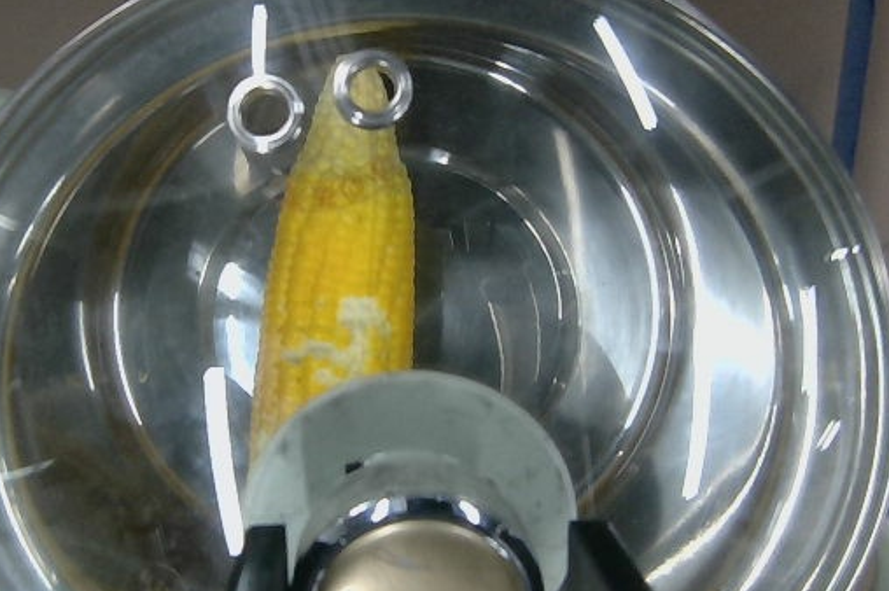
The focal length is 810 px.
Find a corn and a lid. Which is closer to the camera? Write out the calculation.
Corn: at (338, 306), depth ≈ 23.3 cm
Lid: at (650, 259), depth ≈ 26.6 cm
Comparison: 23.3 < 26.6
Answer: corn
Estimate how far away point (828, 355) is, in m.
0.20
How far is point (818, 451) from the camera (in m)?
0.21
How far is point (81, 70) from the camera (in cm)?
17.7
